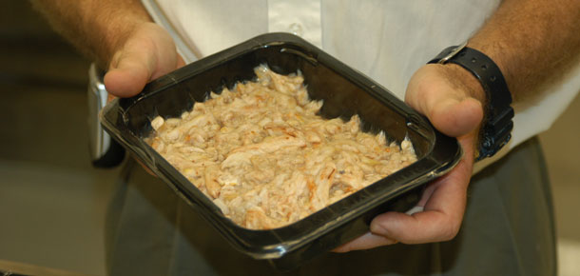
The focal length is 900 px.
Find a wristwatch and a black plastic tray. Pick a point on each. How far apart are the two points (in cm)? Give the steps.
Wristwatch: at (493, 96), depth ≈ 55.4 cm
Black plastic tray: at (337, 105), depth ≈ 56.6 cm
Difference across the image ≈ 9.6 cm
Depth difference = 56.6 - 55.4 = 1.2 cm
Total distance = √(difference across the image² + depth difference²) = √(9.6² + 1.2²) = 9.7 cm
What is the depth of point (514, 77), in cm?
58.1
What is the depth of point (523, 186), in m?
0.659
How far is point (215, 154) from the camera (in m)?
0.532
